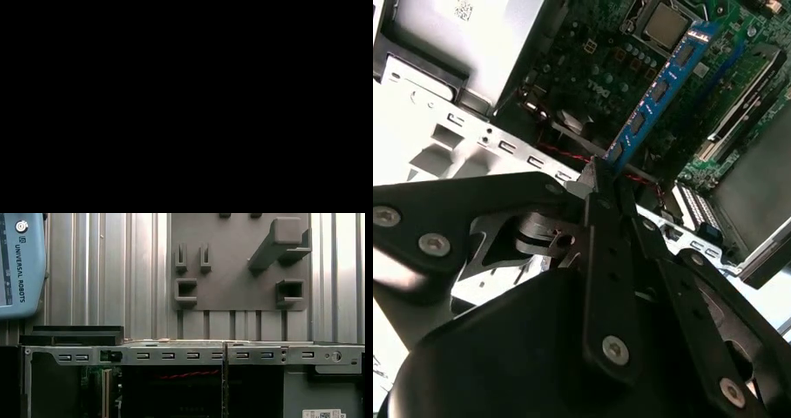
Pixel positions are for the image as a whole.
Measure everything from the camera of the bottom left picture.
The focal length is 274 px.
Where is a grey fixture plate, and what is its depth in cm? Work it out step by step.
Pixel: (240, 237)
Endpoints: (171, 238), (310, 238)
Apparent span = 310 - 171 = 139 px
Actual span ≈ 20.0 cm
Distance = focal length × actual span / apparent span = 274 × 20.0 / 139 = 39.4 cm
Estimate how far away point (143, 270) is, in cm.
41.0
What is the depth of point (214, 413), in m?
0.394
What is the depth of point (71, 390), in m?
0.373
